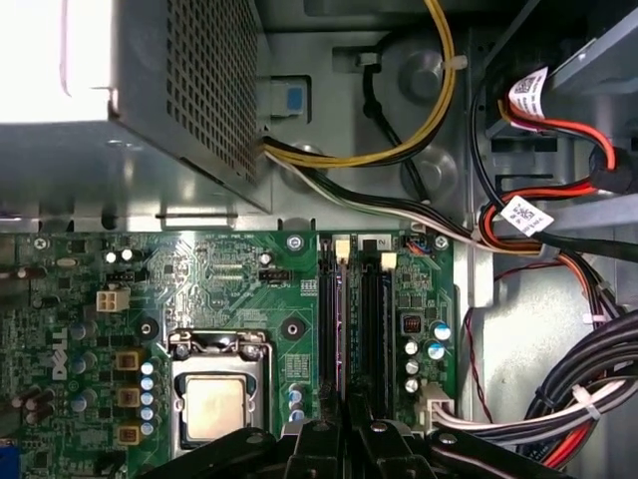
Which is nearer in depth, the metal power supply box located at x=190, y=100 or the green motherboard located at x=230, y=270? The metal power supply box.
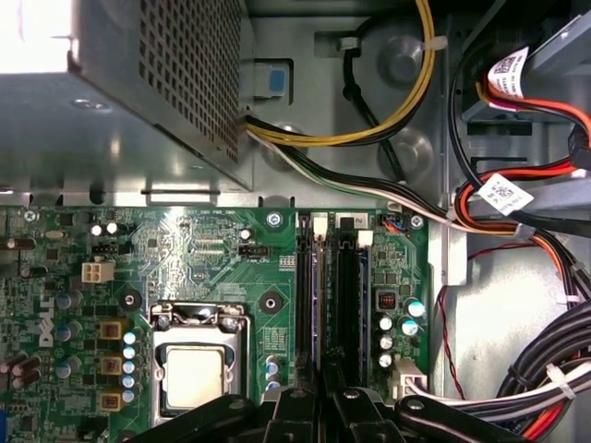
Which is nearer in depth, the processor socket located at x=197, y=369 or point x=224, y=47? Point x=224, y=47.
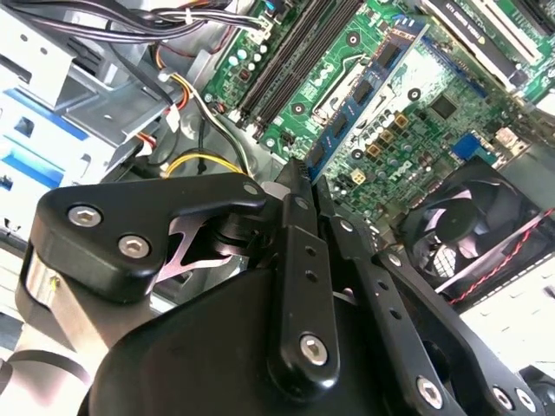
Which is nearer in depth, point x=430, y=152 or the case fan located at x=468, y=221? The case fan located at x=468, y=221.
